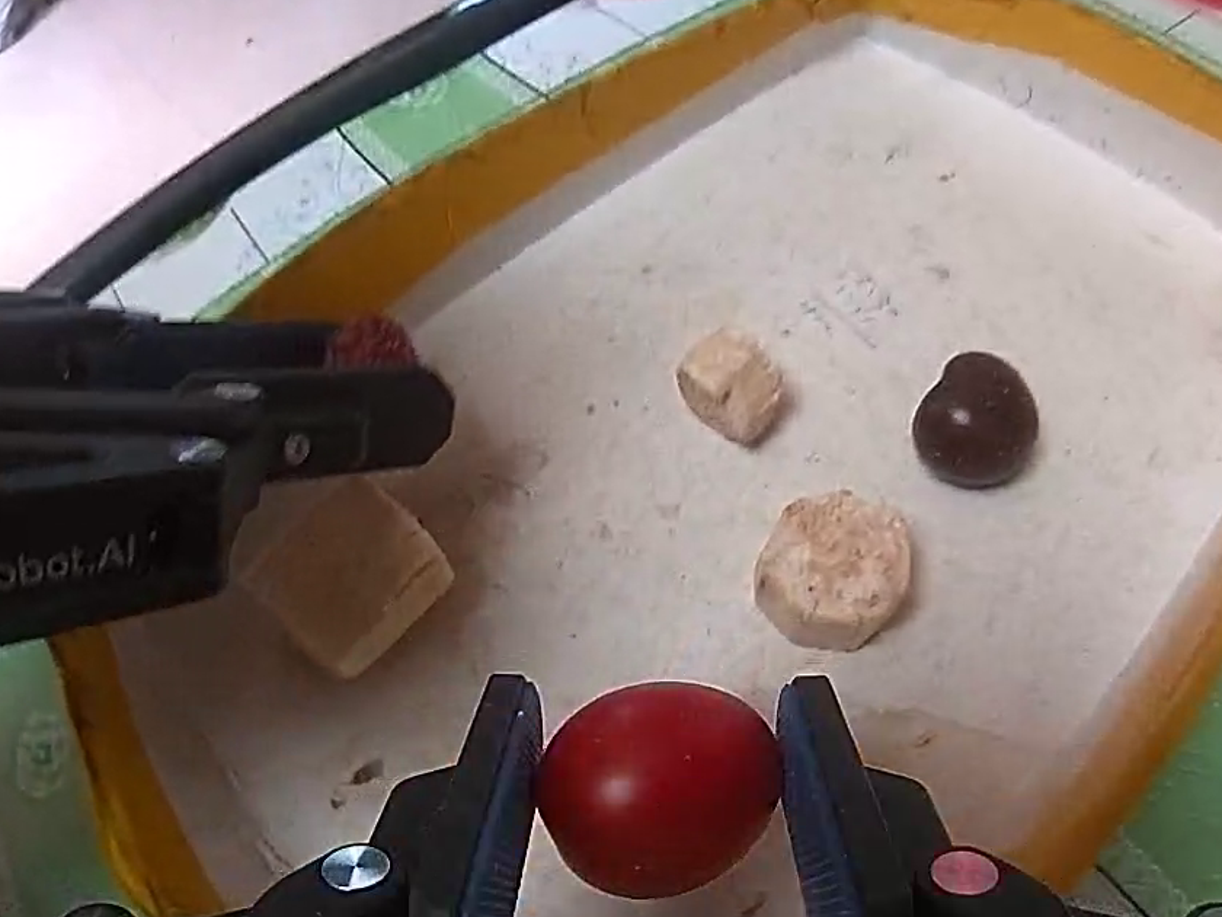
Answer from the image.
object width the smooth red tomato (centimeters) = 3
